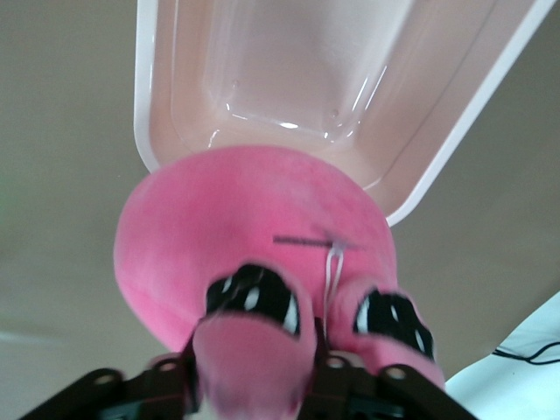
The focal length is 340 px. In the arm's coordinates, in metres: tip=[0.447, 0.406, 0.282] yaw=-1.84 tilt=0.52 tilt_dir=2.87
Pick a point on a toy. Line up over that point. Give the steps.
Toy: pixel (243, 242)
Spot straight below the gripper: (270, 121)
Gap right in the image ~ -0.009 m
Gap up in the image ~ 0.028 m (measured parallel to the ground, though from here the point appears below the landing spot)
Image right, in the arm's axes = (cos(yaw), sin(yaw)) = (cos(-1.84), sin(-1.84)) = (-0.266, -0.964)
Image up, in the arm's axes = (-sin(yaw), cos(yaw)) = (0.964, -0.266)
Move = gap right * image right + gap up * image up = -0.009 * (-0.266, -0.964) + 0.028 * (0.964, -0.266) = (0.029, 0.001) m
Target = tip + move = (0.447, 0.406) + (0.029, 0.001) = (0.476, 0.407) m
Distance to move = sqrt(0.029**2 + 0.001**2) = 0.029 m
Lined up before the move (within 0.02 m)? 0.029 >= 0.02, so no
